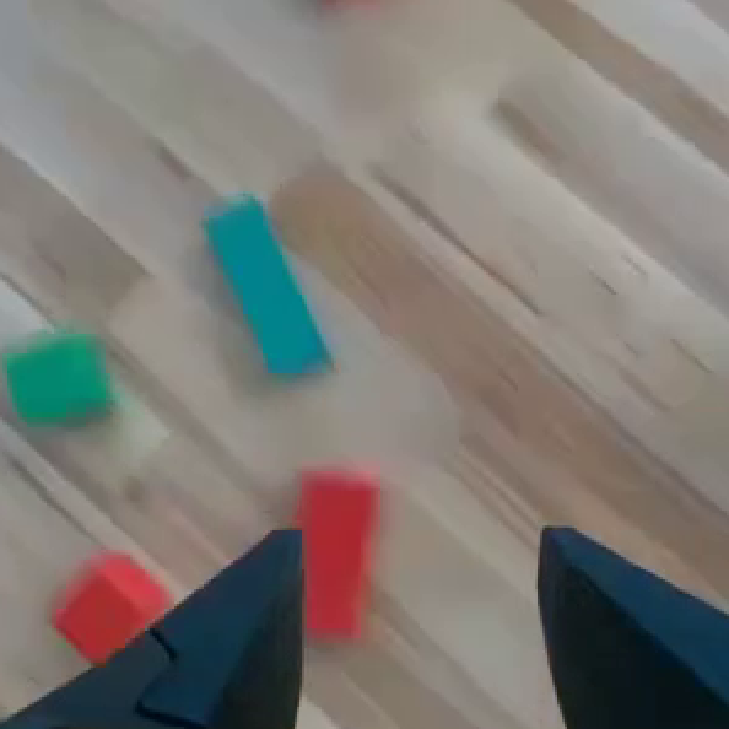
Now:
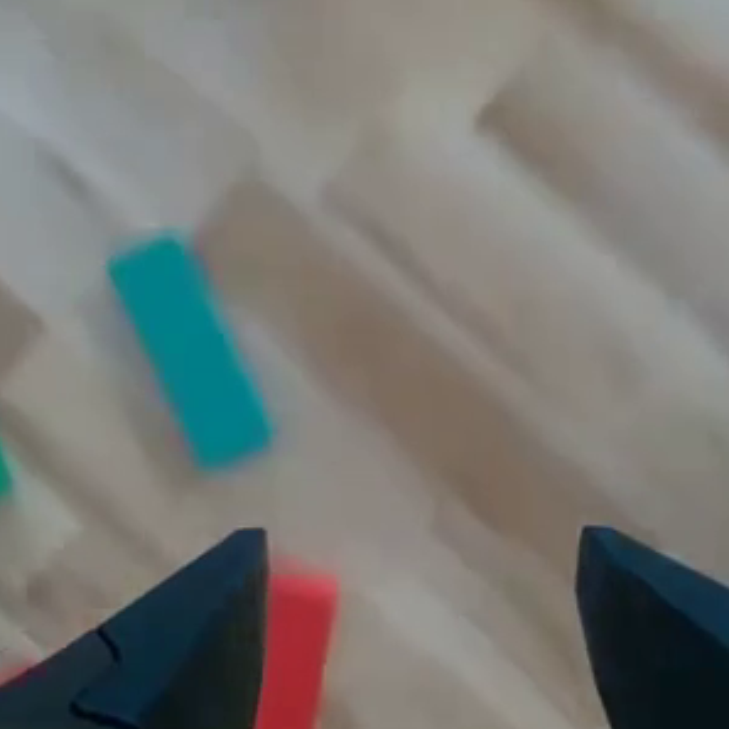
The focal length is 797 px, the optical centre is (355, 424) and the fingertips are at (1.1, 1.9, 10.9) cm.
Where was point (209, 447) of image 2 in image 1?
[279, 369]
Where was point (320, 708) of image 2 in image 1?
[363, 589]
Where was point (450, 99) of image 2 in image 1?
[468, 96]
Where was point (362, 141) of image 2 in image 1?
[399, 129]
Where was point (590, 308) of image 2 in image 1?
[584, 255]
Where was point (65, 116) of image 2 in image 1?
[169, 112]
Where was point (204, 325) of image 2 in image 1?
[279, 269]
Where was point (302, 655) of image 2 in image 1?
[346, 538]
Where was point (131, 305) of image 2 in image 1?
[219, 252]
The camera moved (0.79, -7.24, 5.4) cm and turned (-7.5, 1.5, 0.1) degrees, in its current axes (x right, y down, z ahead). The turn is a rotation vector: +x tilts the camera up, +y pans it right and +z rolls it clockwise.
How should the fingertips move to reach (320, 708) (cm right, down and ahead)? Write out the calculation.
Same point in image 1: (363, 589)
Lens distortion: small
With the camera's turn undone = (363, 589) rotated by (7.5, -1.5, -0.1) degrees = (342, 482)
Disparity in y = 482 - 708 = -226 px
Pixels from centre = 482 - 424 = 58 px
Depth = (focal length · move down - pixels from centre · move ahead) / disparity = (797 · (-7.24) - 58 · 5.4) / (-226) = (-5770.28 - 313.2) / (-226) = -6083.48 / (-226) = 26.9 cm
Right of the camera = (x - centre x) · depth / focal length = (320 - 355) · 26.9 / 797 = -1.2 cm
Down from the camera = (y - centre y) · depth / focal length = (708 - 424) · 26.9 / 797 = 9.6 cm
From the fingertips = (right, down, depth) - fingertips = (-1.2, 9.6, 26.9) - (1.1, 1.9, 10.9) = (-2.3, 7.7, 16.0) cm
Between the fingers? no
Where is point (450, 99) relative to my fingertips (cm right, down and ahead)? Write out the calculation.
Same point in image 1: (468, 96)
Lens distortion: small
With the camera's turn undone = (468, 96) rotated by (7.5, -1.5, -0.1) degrees = (453, -32)
Disparity in y = -32 - 99 = -131 px
Pixels from centre = -32 - 424 = -456 px
Depth = (focal length · move down - pixels from centre · move ahead) / disparity = (797 · (-7.24) - (-456) · 5.4) / (-131) = (-5770.28 - (-2462.4)) / (-131) = -3307.88 / (-131) = 25.3 cm
Right of the camera = (x - centre x) · depth / focal length = (450 - 355) · 25.3 / 797 = 3.0 cm
Down from the camera = (y - centre y) · depth / focal length = (99 - 424) · 25.3 / 797 = -10.3 cm
From the fingertips = (right, down, depth) - fingertips = (3.0, -10.3, 25.3) - (1.1, 1.9, 10.9) = (1.9, -12.2, 14.4) cm
Between the fingers? no
